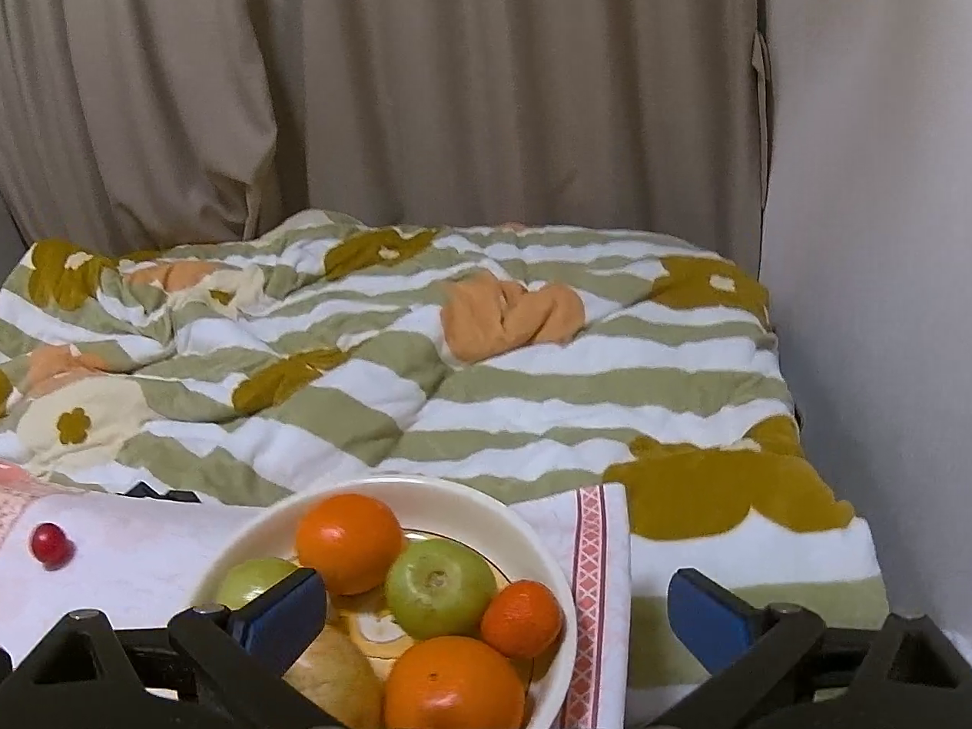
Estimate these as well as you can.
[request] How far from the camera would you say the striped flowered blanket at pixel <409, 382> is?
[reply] Estimated at 0.746 m.
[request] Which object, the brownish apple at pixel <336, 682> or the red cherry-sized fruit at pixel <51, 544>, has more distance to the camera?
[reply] The red cherry-sized fruit, it's more distant.
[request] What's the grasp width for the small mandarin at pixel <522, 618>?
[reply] Something like 0.032 m.
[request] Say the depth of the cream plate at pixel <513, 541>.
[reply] Approximately 0.291 m.
